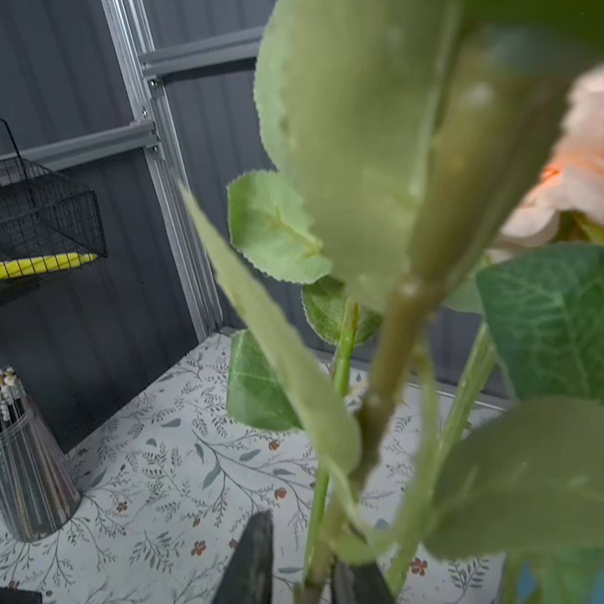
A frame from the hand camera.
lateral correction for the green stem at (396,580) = right
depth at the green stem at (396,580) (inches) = 3
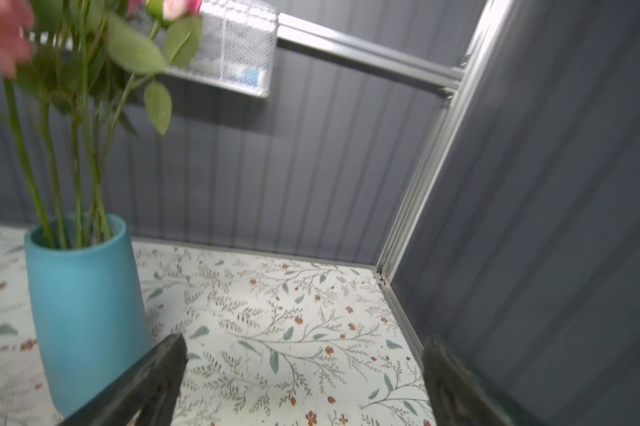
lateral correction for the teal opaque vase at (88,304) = left
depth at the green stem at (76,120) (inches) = 9
